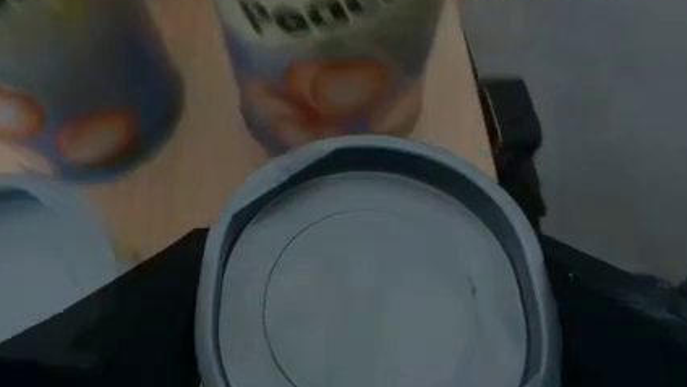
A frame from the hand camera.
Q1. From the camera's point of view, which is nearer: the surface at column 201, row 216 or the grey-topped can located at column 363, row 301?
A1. grey-topped can located at column 363, row 301

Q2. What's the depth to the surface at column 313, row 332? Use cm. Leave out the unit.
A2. 9.4

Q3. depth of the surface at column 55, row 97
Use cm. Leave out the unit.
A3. 14.1

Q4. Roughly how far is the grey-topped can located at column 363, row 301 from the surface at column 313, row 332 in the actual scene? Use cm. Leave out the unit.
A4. 1.1

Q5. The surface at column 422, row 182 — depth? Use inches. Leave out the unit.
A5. 4.1

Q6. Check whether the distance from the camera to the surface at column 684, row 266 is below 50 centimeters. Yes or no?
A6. No

